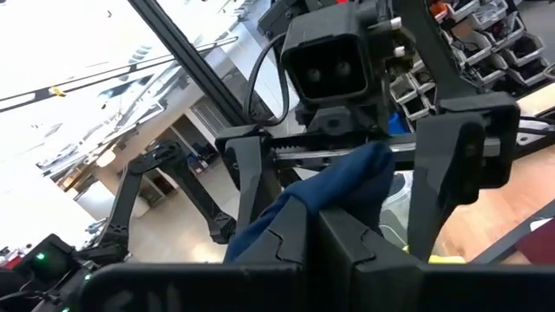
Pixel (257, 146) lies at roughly 8 inches from the camera.
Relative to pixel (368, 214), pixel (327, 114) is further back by 3 inches.
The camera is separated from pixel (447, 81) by 18 inches.
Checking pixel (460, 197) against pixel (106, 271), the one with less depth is pixel (106, 271).
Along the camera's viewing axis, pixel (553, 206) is 15 inches out.
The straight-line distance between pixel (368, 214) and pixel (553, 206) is 17 inches.
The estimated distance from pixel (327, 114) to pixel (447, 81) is 15 inches.
